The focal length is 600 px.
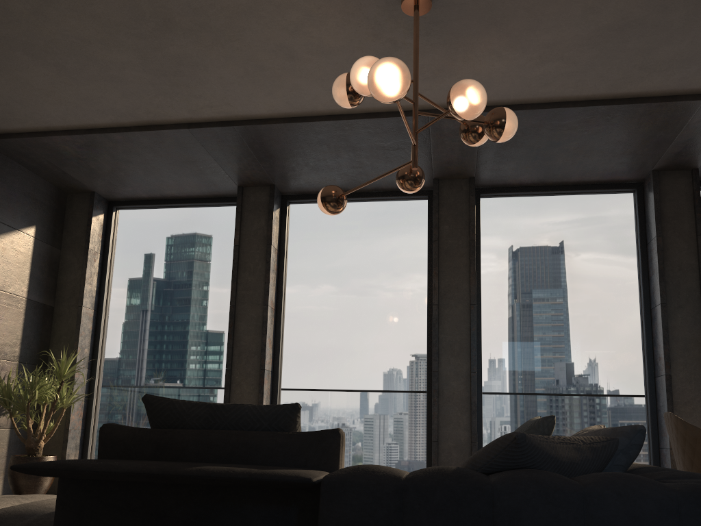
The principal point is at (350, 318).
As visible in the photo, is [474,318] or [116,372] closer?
[474,318]

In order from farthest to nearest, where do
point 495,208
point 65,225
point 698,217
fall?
point 65,225, point 495,208, point 698,217

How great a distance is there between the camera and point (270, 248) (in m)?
5.78

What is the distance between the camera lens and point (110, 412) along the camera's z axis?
6.06 m

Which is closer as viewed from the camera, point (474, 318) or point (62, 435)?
point (474, 318)

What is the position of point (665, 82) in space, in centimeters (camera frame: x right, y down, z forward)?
(213, -160, 409)

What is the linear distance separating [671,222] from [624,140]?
0.95m

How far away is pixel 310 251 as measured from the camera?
19.8 feet

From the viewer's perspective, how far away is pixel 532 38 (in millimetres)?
3679

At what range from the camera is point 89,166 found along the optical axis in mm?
5590

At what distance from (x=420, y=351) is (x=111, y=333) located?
10.4 feet

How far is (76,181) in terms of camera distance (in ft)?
19.6

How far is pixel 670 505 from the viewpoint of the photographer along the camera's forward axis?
1370 mm

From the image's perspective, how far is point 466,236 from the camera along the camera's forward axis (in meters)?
5.52

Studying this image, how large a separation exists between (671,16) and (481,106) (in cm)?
153

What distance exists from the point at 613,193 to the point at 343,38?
320 centimetres

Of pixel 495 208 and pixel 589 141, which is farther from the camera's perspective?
pixel 495 208

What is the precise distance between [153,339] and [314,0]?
151 inches

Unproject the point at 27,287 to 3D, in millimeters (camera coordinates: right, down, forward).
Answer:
(-3042, -293, 5697)

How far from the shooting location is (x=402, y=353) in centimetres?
569

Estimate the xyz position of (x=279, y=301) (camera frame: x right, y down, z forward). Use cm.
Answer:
(-70, -17, 594)

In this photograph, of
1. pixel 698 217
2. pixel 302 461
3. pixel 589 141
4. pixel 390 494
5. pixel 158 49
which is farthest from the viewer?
pixel 698 217

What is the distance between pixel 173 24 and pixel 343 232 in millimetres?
2717
